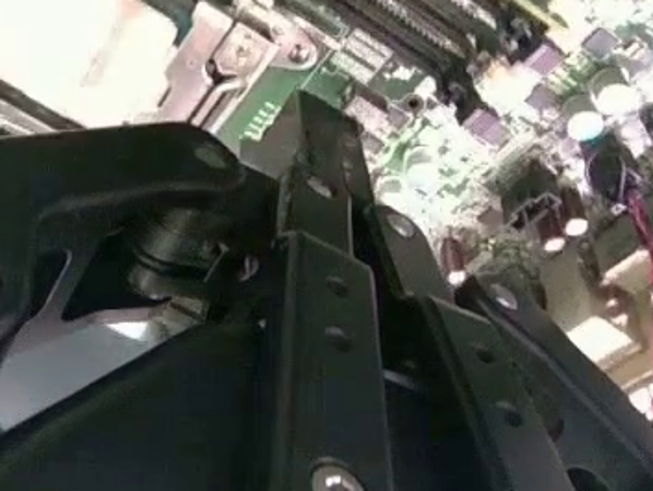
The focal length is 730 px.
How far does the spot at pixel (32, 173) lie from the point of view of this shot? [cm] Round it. 9
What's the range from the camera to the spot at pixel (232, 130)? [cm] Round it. 20
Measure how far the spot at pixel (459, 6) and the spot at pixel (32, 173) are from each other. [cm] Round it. 11
